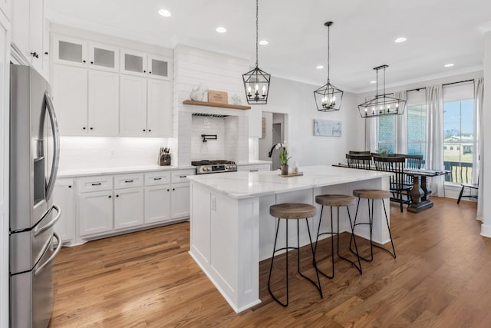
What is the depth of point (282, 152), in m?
2.78
